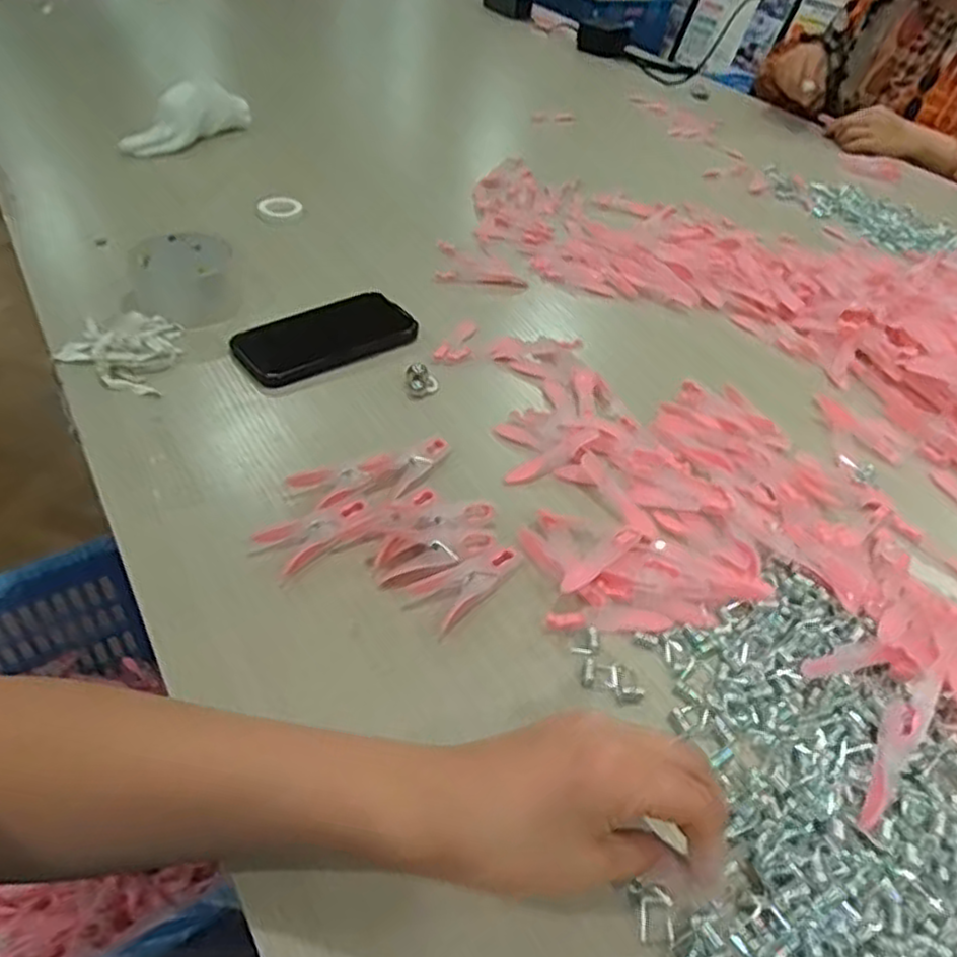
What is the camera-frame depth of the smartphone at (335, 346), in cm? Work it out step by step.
Edge pixels: (242, 366), (406, 312)
Actual size parallel to the image plane: about 14.5 cm
Apparent size = sqrt((406 - 242)^2 + (366 - 312)^2) = 173 px
Focal length: about 740 px
Distance from the camera = focal length * actual size / apparent size = 740 * 14.5 / 173 = 62.0 cm
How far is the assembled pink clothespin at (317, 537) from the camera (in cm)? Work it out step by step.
Edge pixels: (254, 551), (367, 510)
Actual size parallel to the image plane: about 7.7 cm
Apparent size = sqrt((367 - 254)^2 + (551 - 510)^2) = 120 px
Distance from the camera = focal length * actual size / apparent size = 740 * 7.7 / 120 = 47.5 cm
